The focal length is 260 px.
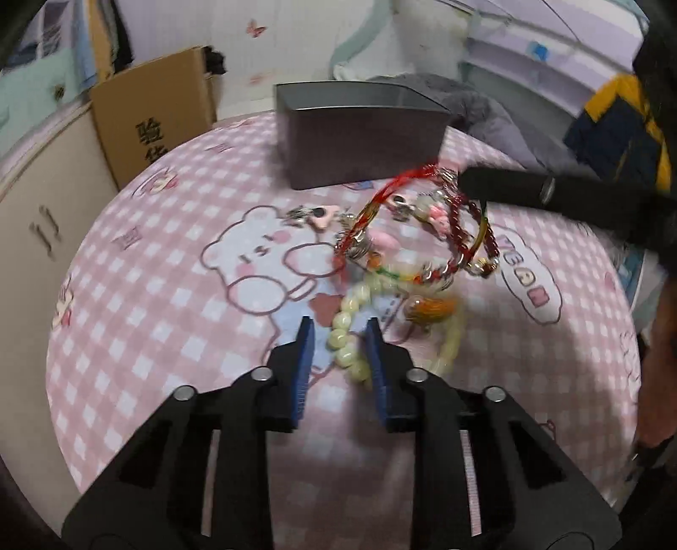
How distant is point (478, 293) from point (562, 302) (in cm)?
8.6

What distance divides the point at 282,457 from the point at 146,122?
3.475 feet

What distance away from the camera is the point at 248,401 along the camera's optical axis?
0.208 ft

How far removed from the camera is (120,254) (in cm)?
14.5

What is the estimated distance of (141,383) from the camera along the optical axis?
0.308ft

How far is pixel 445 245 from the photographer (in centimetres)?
17.5

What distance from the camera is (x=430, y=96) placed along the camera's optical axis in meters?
1.143

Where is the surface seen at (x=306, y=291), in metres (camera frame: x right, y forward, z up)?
(-0.018, 0.142, -0.017)

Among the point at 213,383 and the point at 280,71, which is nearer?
the point at 213,383

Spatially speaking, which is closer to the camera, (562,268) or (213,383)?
(213,383)

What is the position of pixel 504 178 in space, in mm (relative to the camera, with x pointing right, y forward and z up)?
(62, 81, 31)

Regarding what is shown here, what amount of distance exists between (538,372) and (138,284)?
0.255 m

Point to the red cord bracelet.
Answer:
(382, 198)

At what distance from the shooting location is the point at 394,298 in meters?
0.144

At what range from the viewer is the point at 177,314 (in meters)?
0.123

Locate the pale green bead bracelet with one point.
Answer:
(348, 340)

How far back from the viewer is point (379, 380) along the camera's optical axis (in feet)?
0.273

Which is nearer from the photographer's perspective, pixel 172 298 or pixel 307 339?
pixel 307 339

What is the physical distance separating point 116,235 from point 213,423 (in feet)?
0.613
